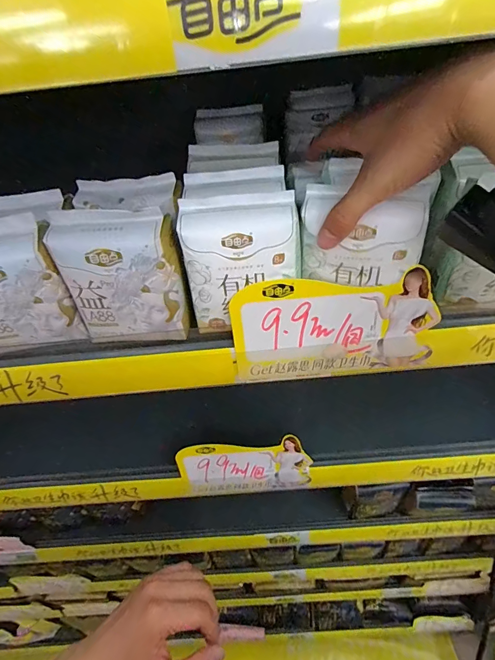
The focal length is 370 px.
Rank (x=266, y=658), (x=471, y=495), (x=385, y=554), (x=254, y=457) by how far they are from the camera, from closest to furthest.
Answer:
(x=254, y=457), (x=471, y=495), (x=385, y=554), (x=266, y=658)

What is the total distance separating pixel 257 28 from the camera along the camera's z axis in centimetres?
17.9

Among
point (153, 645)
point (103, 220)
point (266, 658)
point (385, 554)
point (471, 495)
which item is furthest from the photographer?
point (266, 658)

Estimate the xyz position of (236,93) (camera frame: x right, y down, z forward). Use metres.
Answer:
(-0.015, -0.331, 0.524)

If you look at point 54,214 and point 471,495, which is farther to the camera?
point 471,495

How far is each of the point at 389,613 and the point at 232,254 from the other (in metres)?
1.258

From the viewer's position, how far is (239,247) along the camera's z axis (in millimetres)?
287

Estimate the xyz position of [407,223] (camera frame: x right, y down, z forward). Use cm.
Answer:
(11.6, -7.7, 27.2)

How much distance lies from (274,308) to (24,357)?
9.21 inches

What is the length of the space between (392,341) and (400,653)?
1.302 metres

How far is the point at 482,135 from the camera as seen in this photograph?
0.659 feet

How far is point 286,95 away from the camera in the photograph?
535 mm

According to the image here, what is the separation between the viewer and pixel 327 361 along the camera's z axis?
344 millimetres

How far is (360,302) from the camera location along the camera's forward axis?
317mm

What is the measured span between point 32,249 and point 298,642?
1.452 m

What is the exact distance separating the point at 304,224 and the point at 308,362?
0.123 m

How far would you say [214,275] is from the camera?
302 millimetres

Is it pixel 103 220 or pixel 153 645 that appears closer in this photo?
pixel 103 220

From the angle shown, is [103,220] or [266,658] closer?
[103,220]

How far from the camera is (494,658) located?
1.065 meters

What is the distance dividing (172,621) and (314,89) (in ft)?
2.159

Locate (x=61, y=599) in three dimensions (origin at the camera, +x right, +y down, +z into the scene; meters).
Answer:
(-0.457, 0.664, 0.922)

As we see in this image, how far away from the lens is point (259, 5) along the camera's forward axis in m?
0.174
